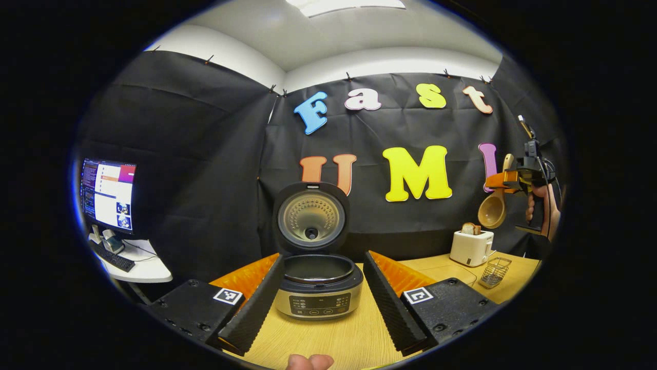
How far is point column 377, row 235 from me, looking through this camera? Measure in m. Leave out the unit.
0.708
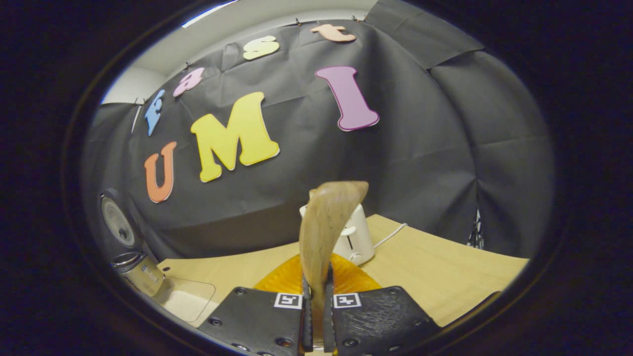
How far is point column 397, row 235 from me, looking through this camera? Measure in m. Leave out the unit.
0.399
